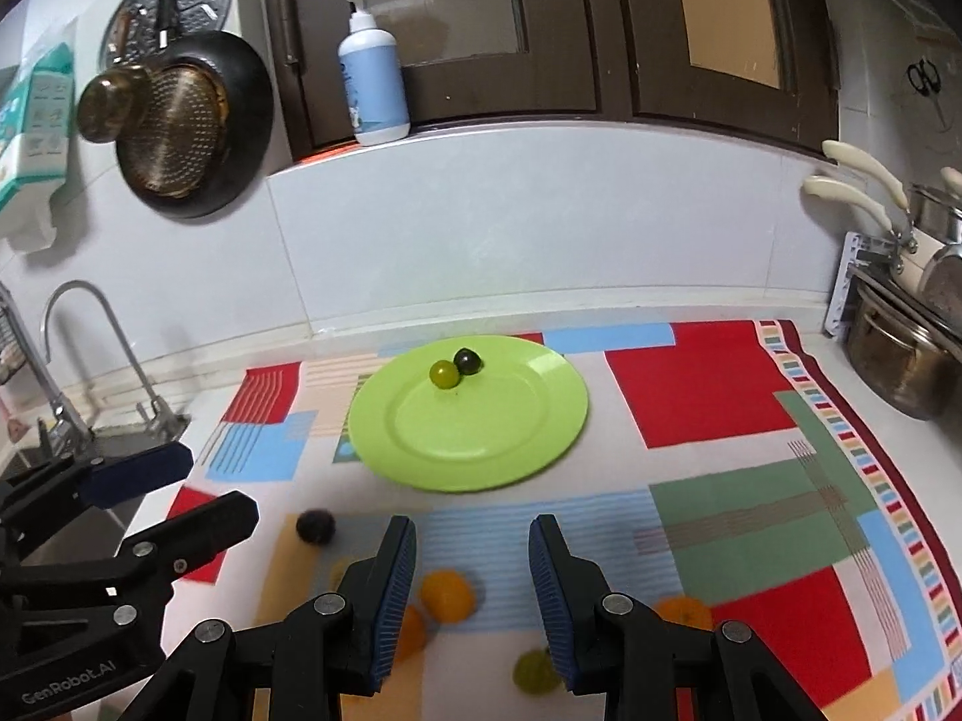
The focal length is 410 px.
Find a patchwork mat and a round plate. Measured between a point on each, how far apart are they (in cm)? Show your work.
Patchwork mat: pixel (720, 384), depth: about 37.3 cm
Round plate: pixel (466, 417), depth: about 37.8 cm
Offset in the image plane: about 26.8 cm
Depth offset = 37.8 - 37.3 = 0.5 cm
Total distance = sqrt(offset in the image plane^2 + depth offset^2) = sqrt(26.8^2 + 0.5^2) = 26.8 cm
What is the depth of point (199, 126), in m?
0.26
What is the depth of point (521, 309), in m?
0.45
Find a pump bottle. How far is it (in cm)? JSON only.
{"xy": [372, 70], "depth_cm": 28.5}
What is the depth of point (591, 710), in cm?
17.9
